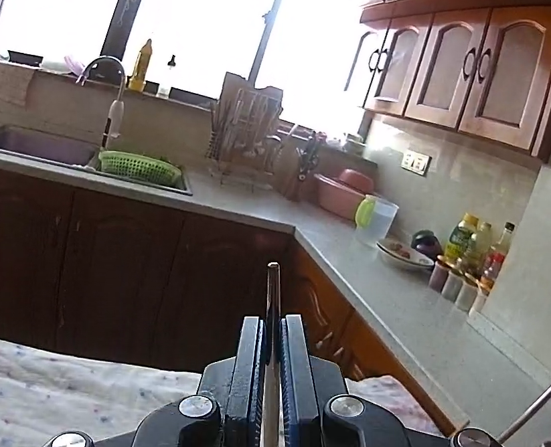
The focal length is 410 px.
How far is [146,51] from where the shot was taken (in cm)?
153.0

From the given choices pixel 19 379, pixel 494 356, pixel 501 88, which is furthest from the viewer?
pixel 501 88

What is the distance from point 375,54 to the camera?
159.2cm

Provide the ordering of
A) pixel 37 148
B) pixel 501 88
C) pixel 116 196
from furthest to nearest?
1. pixel 37 148
2. pixel 116 196
3. pixel 501 88

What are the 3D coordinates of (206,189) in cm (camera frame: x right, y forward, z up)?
(-24.3, 144.5, 12.2)

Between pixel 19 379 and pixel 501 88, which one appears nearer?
pixel 19 379

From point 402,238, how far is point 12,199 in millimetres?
1444

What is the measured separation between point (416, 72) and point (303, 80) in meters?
0.731

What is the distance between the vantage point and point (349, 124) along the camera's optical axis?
2.053 m

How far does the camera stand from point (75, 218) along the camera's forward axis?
45.03 inches

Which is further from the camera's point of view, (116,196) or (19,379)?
(116,196)

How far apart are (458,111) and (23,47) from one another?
5.907 feet

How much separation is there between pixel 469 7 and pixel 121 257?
1.360 m

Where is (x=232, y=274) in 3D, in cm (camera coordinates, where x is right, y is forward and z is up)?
(-14.1, 134.9, -16.6)

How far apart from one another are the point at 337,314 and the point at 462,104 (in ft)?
2.287

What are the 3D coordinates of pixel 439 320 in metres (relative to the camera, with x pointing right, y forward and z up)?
(0.399, 0.932, -0.236)

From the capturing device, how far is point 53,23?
1522 millimetres

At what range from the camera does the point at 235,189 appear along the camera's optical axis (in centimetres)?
155.5

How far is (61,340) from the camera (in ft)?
4.119

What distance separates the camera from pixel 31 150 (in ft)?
4.405

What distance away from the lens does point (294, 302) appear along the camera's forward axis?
123.9cm

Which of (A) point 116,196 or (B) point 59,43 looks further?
(B) point 59,43

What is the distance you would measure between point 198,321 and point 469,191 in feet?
3.474
